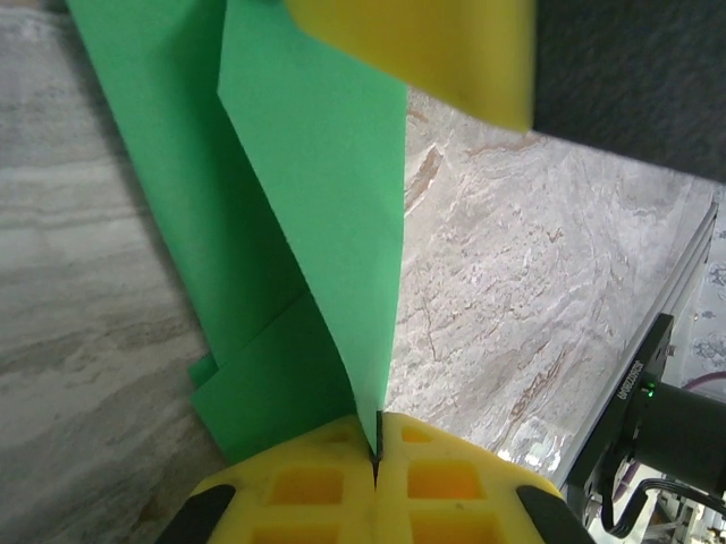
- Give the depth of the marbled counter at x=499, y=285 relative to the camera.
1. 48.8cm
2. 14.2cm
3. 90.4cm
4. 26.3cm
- 2
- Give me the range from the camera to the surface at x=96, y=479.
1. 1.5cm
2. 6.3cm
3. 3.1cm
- 2
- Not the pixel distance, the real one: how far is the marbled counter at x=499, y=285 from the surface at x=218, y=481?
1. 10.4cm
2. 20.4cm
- 1
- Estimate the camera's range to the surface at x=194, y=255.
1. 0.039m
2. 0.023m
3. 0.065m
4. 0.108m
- 3
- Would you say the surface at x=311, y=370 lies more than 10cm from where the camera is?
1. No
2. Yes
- 1
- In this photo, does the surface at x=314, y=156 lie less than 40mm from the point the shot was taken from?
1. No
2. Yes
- 1
